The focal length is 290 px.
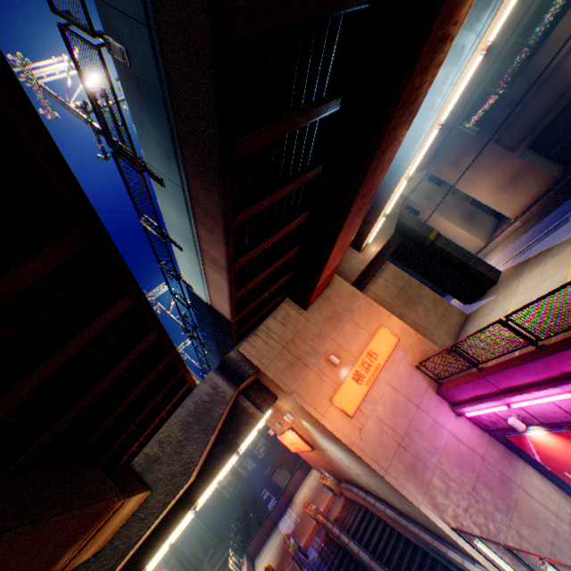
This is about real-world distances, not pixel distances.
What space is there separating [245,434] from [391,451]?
603 centimetres

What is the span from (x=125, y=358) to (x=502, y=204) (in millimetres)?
30334

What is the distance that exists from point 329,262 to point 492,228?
26.9 metres

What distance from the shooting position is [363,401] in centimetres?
1209

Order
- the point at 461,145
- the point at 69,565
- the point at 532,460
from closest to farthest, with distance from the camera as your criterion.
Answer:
1. the point at 69,565
2. the point at 532,460
3. the point at 461,145

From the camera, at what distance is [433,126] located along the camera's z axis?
1064 cm

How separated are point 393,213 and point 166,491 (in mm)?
18750

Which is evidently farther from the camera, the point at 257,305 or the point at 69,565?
the point at 257,305

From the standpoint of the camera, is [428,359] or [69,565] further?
[428,359]

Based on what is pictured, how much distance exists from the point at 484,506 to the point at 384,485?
11.6 ft

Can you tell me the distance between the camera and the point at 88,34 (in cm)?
468

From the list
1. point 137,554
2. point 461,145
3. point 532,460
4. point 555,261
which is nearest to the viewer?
point 137,554

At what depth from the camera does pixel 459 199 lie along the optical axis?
30.7 meters

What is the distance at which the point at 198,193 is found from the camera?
20.0 feet

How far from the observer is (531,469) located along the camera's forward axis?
38.1ft

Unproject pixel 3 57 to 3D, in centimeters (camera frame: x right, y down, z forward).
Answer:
(-218, -176, 221)

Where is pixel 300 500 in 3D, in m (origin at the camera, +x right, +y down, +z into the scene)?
(1.21, 17.70, 23.55)

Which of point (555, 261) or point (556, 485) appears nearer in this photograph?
point (556, 485)

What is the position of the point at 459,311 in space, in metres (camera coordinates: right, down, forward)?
(11.46, 1.73, 18.75)

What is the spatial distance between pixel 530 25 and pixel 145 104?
86.1 ft

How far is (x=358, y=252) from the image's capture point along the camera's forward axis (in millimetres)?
16766

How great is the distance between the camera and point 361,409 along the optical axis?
1191 cm

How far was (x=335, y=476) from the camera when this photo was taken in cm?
1758
